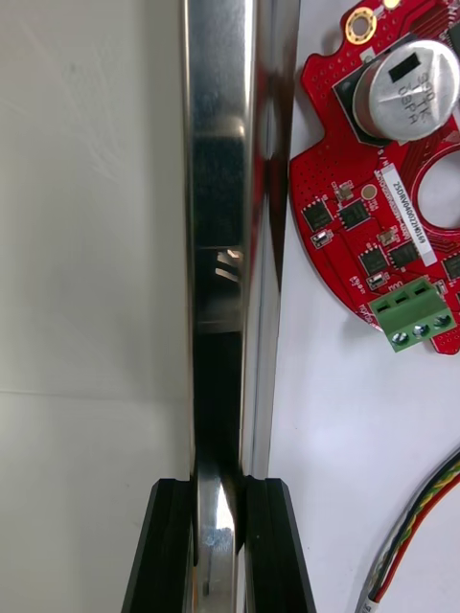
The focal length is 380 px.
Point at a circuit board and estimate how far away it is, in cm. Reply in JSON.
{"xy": [342, 203], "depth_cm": 9.3}
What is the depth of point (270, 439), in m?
0.12
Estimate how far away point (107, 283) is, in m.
0.10
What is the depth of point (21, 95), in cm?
8.5
